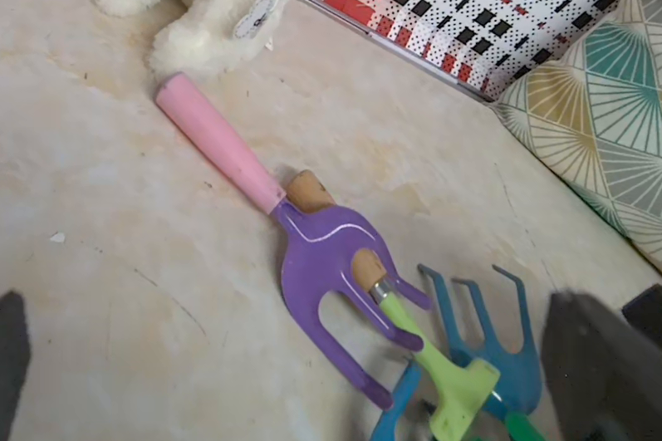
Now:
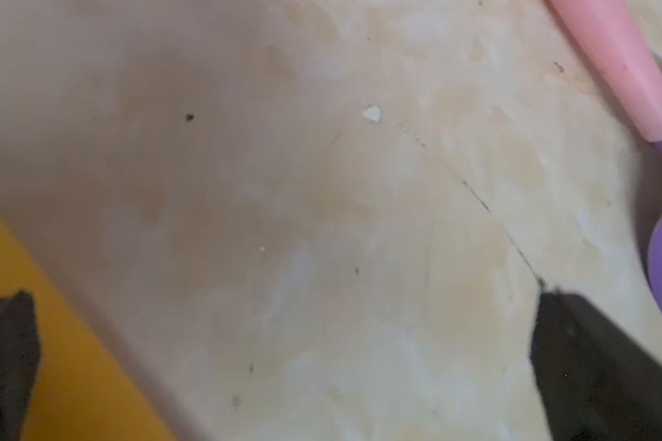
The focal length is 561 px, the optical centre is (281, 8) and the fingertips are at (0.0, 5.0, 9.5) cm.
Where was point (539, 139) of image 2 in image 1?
[194, 232]
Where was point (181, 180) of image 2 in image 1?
out of view
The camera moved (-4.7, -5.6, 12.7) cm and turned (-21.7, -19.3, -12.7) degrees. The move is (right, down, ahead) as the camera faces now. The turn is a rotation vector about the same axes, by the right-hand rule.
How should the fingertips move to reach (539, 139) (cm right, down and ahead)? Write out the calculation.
Match in image 1: (194, 232)
Lens distortion: small
With the camera's turn undone = (194, 232) rotated by (21.7, 19.3, 12.7) degrees = (364, 6)
Shift in x = 364 - 539 = -175 px
Pixels from centre = 364 - 281 = 83 px
Depth = (focal length · move right - pixels from centre · move ahead) / shift = (561 · (-4.7) - 83 · 12.7) / (-175) = (-2636.7 - 1054.1) / (-175) = -3690.8 / (-175) = 21.1 cm
Right of the camera ≈ 9.7 cm
Down from the camera ≈ 4.6 cm
Offset = (right, down, depth) - fingertips = (9.7, 4.6, 21.1) - (0.0, 5.0, 9.5) = (9.7, -0.4, 11.6) cm
Between the fingers? no
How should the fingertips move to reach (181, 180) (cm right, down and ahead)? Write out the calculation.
Match in image 1: out of view, so can't triangulate
Depth by eye ≈ 14.8 cm
Right of the camera ≈ -2.7 cm
Down from the camera ≈ 4.3 cm
Offset = (right, down, depth) - fingertips = (-2.7, 4.3, 14.8) - (0.0, 5.0, 9.5) = (-2.7, -0.7, 5.3) cm
Between the fingers? no
